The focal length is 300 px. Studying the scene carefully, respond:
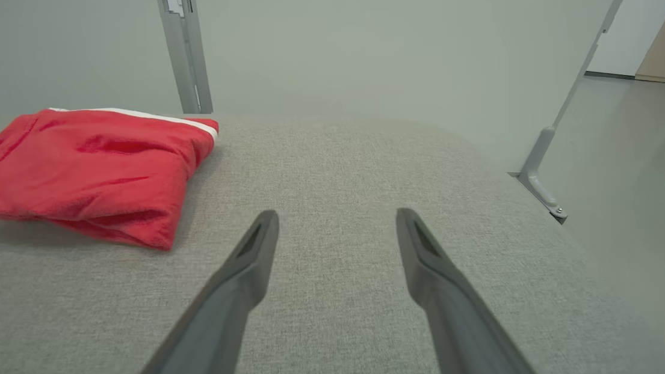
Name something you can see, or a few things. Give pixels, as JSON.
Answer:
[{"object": "floor", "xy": [634, 177]}]

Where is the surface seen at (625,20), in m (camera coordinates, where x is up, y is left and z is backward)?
(1.513, -2.651, -2.598)

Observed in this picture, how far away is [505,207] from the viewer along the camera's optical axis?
31.2cm

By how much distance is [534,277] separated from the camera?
0.24m

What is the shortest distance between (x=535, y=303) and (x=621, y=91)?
12.995ft

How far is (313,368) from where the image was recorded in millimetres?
166

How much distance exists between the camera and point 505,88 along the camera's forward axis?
779 millimetres

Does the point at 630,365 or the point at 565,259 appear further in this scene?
the point at 565,259

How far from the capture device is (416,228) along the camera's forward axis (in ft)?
0.31

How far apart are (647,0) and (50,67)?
13.569 ft

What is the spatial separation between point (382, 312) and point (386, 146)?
236 millimetres

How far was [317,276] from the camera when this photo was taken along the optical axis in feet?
0.70

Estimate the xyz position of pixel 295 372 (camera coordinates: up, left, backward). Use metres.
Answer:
(-0.106, 0.021, -0.164)

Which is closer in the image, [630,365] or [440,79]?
[630,365]

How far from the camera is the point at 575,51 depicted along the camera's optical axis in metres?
0.75

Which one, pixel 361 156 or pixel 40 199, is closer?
pixel 40 199

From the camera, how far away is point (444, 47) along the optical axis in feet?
2.26

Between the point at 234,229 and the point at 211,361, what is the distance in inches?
7.25
